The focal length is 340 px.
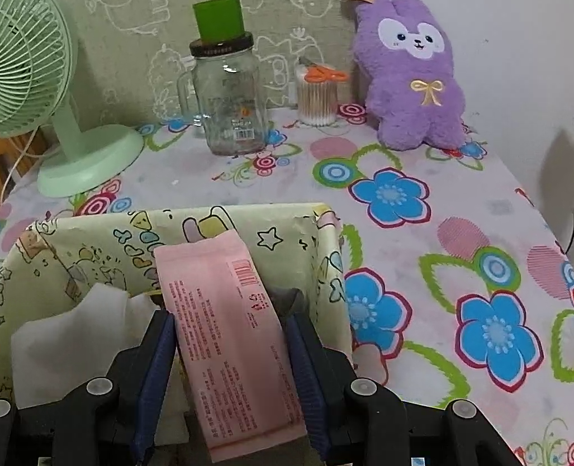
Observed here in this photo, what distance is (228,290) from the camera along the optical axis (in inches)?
4.91

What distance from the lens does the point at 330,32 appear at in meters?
0.43

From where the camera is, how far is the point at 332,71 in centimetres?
38.6

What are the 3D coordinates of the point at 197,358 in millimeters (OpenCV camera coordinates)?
(-30, 43, 109)

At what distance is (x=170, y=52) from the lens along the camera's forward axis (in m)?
0.43

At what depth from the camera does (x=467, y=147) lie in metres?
0.40

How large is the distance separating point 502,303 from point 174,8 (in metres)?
0.52

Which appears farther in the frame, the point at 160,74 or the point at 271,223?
the point at 160,74

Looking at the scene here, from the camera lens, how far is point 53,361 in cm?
11.6

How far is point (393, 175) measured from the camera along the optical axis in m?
0.36

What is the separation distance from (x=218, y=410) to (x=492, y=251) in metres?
0.27

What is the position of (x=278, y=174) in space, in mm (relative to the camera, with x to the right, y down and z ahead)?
(-9, -63, 368)

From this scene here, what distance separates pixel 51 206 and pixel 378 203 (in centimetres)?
38.6

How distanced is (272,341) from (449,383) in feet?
0.49

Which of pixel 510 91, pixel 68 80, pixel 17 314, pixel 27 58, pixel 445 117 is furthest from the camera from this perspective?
pixel 510 91

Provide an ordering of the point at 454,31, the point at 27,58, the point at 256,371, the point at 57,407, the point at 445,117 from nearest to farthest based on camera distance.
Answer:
the point at 57,407 < the point at 256,371 < the point at 27,58 < the point at 445,117 < the point at 454,31

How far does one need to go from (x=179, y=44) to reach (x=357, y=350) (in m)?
0.46

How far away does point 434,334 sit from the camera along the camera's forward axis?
0.22 meters

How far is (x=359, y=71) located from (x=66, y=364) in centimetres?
50.6

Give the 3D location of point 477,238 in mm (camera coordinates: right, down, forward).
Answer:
(176, 5, 282)

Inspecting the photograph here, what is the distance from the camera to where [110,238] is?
0.18 m

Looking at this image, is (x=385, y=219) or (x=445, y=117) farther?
(x=445, y=117)

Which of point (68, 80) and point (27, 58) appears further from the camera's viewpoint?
point (68, 80)
